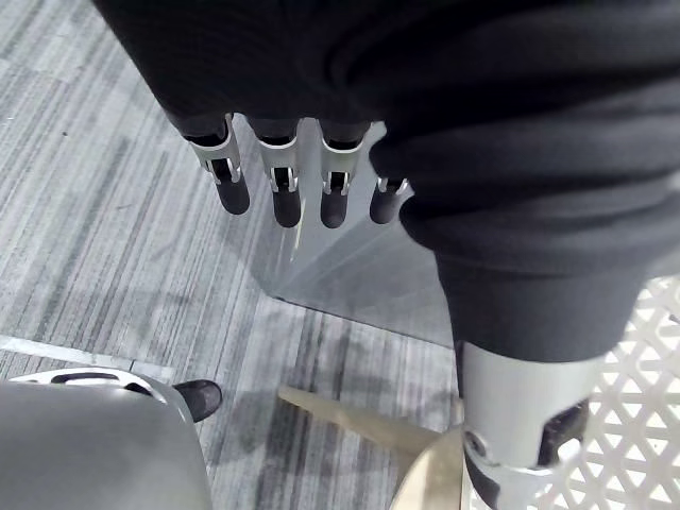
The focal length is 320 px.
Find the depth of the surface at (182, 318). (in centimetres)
I'd estimate 54.2 centimetres.
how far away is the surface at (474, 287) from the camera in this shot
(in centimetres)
7.6 centimetres, roughly.
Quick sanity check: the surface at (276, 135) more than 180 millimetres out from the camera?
no
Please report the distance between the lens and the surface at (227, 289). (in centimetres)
The surface at (227, 289) sits about 58.1 centimetres away.
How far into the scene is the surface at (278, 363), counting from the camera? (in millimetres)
I'd say 582 millimetres.
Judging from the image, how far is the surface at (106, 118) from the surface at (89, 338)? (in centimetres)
My estimate is 38.6 centimetres.
